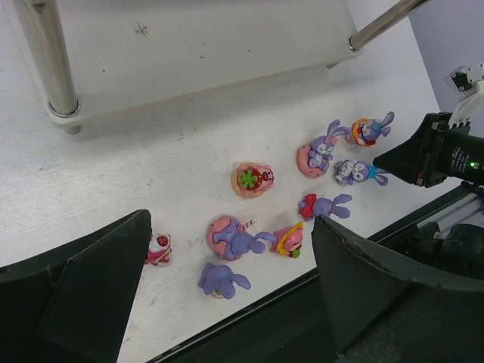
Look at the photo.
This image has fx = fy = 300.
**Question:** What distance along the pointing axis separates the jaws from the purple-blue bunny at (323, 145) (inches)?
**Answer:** Close to 10.6 inches.

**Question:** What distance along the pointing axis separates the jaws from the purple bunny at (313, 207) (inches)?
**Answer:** Close to 7.4 inches.

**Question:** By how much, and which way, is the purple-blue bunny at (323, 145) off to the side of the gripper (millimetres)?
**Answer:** Roughly 133 millimetres to the right.

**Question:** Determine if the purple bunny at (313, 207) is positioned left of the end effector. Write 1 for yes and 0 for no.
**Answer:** 0

